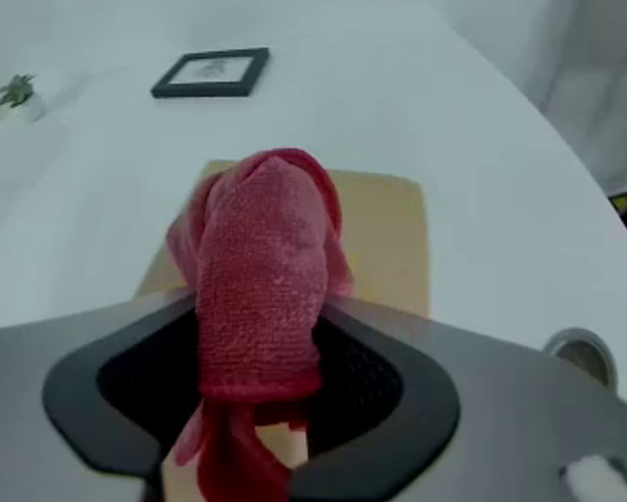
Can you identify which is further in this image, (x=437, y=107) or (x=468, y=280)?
(x=437, y=107)

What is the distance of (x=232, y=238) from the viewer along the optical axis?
8.7 centimetres

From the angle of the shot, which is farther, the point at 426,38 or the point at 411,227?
the point at 426,38

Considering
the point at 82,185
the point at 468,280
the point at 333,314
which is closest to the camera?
the point at 333,314

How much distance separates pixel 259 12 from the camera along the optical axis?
325 millimetres

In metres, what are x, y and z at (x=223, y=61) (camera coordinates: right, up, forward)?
(-0.125, 0.268, 0.335)

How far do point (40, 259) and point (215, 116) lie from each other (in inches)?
9.54

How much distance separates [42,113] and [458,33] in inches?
29.95

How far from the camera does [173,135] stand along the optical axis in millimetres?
277

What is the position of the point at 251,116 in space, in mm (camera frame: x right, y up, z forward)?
(-66, 145, 284)

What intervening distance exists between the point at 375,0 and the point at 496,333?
0.445 metres

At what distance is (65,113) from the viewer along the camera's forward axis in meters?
0.323

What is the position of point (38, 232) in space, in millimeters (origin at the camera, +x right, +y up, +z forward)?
(-279, -3, 222)

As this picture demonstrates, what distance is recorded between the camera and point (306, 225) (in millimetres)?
96

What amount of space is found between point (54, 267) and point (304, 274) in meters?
0.255

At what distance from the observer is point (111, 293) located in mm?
197

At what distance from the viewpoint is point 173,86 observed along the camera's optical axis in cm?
30.9

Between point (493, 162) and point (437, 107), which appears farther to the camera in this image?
point (437, 107)

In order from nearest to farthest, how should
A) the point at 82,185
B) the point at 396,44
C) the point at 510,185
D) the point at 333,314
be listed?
the point at 333,314, the point at 510,185, the point at 82,185, the point at 396,44

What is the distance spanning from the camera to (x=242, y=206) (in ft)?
0.291

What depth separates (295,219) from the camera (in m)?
0.093

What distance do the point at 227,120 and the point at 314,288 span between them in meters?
0.263

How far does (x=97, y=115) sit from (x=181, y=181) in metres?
0.235
